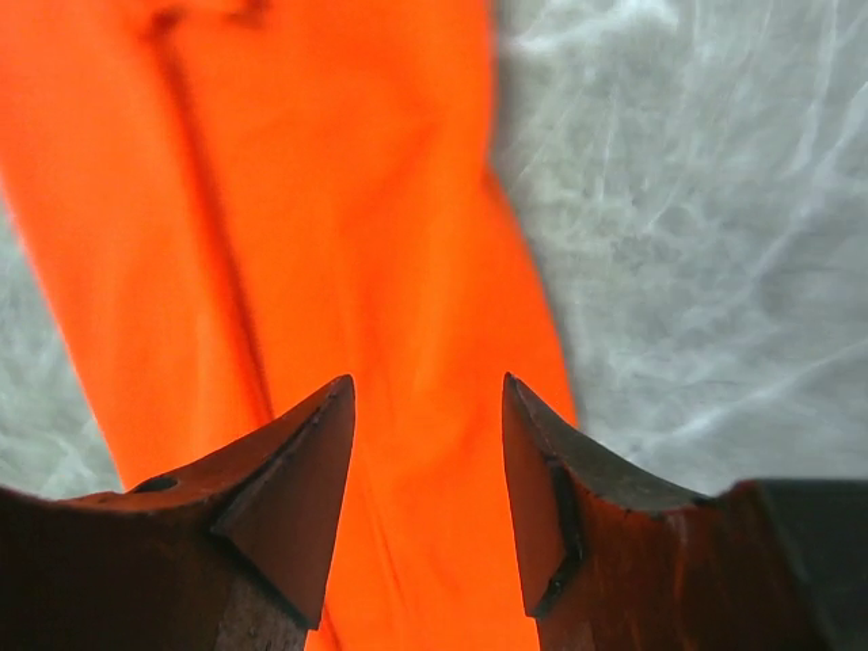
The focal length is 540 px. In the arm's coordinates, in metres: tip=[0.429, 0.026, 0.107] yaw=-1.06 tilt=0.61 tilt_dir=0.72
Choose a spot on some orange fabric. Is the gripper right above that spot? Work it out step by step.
Orange fabric: at (261, 210)
Spot straight below the gripper: (464, 308)
Offset right in the picture ≈ -0.091 m
Offset up in the picture ≈ 0.042 m
Picture right, in the arm's axes = (cos(yaw), sin(yaw)) = (cos(-1.06), sin(-1.06)) = (0.489, -0.872)
Picture up, in the arm's axes = (-sin(yaw), cos(yaw)) = (0.872, 0.489)
Move = offset right × picture right + offset up × picture up = -0.091 × (0.489, -0.872) + 0.042 × (0.872, 0.489) = (-0.008, 0.100) m
New position = tip + move = (0.429, 0.026) + (-0.008, 0.100) = (0.421, 0.126) m
Distance to move = √((-0.008)² + 0.100²) = 0.100 m
Lined up (within 0.02 m)? 0.100 ≥ 0.02, so no
